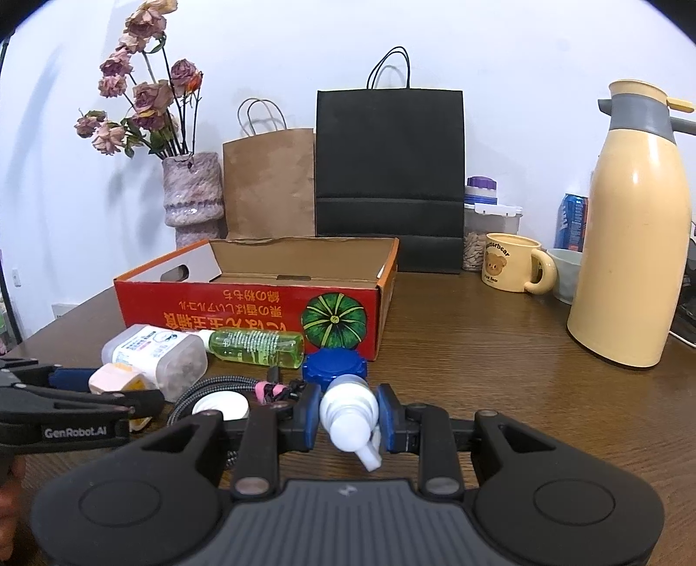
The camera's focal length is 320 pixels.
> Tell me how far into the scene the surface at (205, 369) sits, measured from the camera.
10.7in.
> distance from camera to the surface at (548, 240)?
23.8in.
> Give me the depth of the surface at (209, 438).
2.9in.
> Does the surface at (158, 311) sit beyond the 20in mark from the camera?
No.
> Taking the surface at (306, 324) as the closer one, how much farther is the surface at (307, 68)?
9.4in.
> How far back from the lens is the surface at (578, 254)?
17.8in.
